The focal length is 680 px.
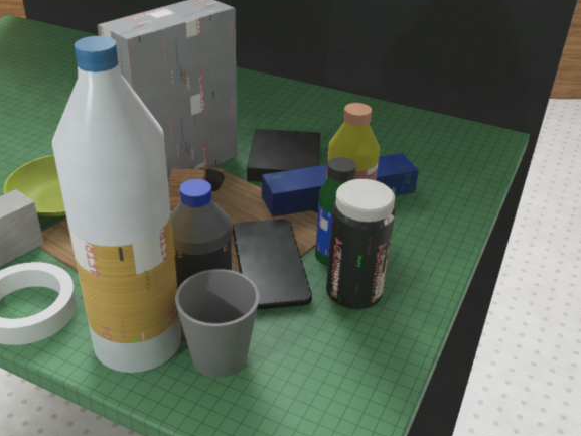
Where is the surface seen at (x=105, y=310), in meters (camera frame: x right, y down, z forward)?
(-0.166, 0.083, 0.600)

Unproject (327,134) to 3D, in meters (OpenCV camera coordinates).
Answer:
(0.057, -0.128, 1.043)

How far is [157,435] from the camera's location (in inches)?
23.93

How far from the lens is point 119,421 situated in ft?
2.05

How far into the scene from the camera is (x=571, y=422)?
5.765 ft

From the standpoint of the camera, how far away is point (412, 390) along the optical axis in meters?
0.65

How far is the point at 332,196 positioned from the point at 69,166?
0.31 metres

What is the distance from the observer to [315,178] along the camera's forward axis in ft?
2.85

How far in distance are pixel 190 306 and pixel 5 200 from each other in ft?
0.91

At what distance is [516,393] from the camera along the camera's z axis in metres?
1.83

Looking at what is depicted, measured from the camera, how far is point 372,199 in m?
0.67

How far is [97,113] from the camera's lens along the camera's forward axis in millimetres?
503

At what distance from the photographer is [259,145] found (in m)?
0.96

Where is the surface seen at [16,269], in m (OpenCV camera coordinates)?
(-0.298, 0.056, 0.729)

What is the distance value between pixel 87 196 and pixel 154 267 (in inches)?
3.67
